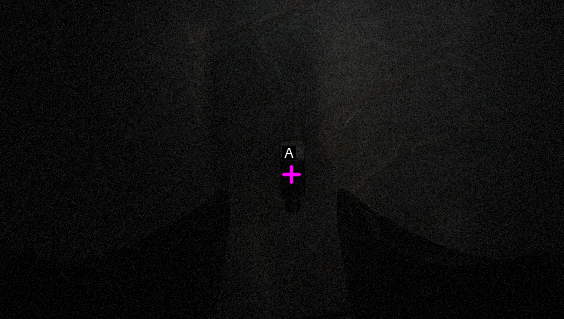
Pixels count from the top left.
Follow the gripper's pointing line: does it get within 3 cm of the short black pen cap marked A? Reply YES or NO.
YES
